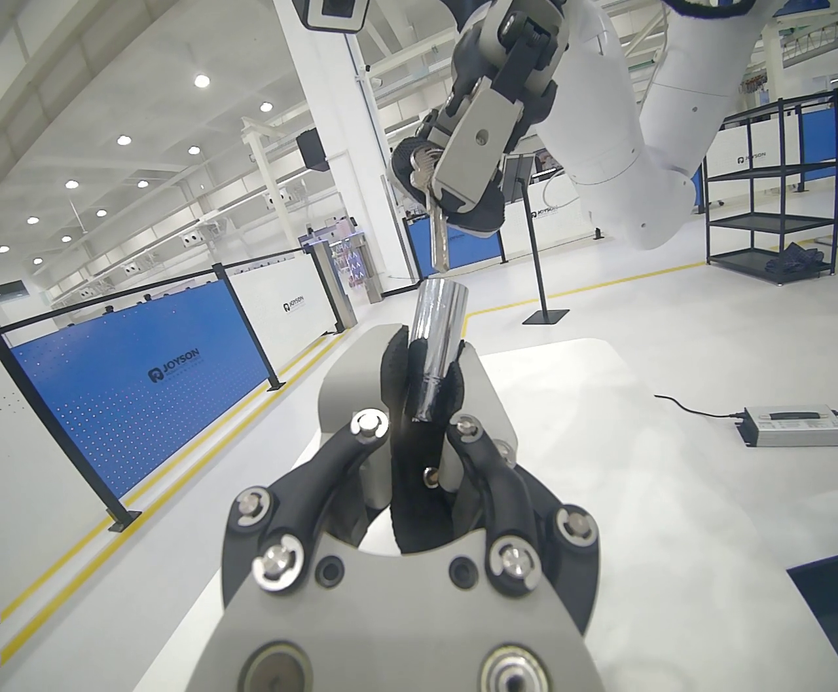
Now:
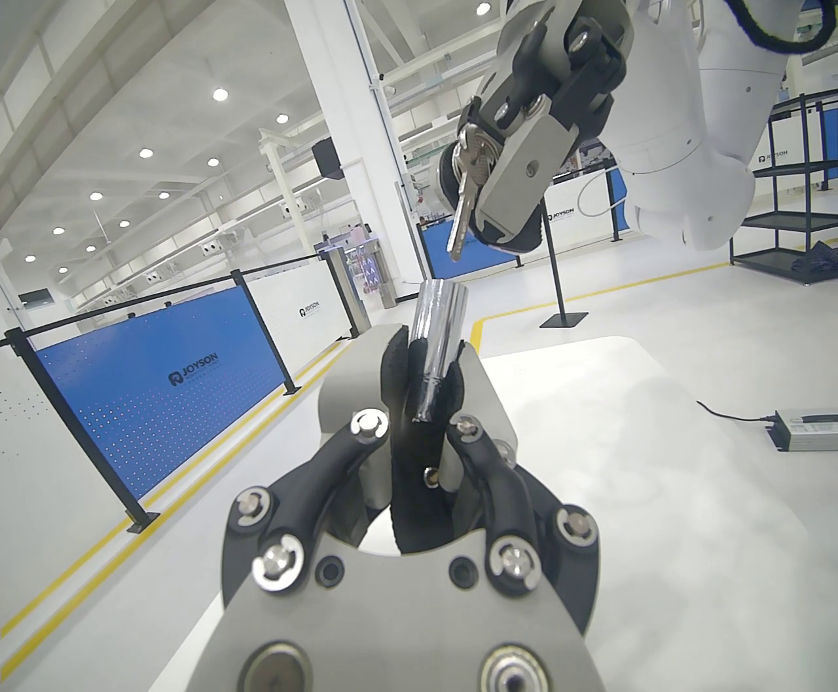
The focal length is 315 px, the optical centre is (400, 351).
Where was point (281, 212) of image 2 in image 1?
[264, 203]
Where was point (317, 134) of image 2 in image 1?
[302, 124]
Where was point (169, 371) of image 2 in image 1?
[149, 367]
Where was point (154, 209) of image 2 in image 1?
[133, 198]
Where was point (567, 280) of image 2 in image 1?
[549, 277]
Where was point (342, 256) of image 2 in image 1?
[326, 250]
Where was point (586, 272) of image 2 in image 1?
[568, 269]
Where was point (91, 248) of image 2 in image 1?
[67, 238]
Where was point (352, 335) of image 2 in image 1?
[337, 330]
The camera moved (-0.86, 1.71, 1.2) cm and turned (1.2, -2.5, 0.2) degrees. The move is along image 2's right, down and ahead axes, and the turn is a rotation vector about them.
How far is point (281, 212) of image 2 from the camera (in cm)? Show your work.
Match in image 1: (264, 203)
Lens distortion: small
Without the rotation = (264, 203) rotated by (-1.2, 2.5, -0.2) degrees = (281, 214)
Parallax in y = 214 - 212 = 2 px, too small to triangulate
Depth by eye ≈ 578.4 cm
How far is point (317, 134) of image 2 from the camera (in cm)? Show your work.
Match in image 1: (302, 124)
Lens distortion: small
Without the rotation = (302, 124) rotated by (-1.2, 2.5, -0.2) degrees = (317, 137)
Parallax in y = 137 - 134 = 3 px, too small to triangulate
Depth by eye ≈ 558.2 cm
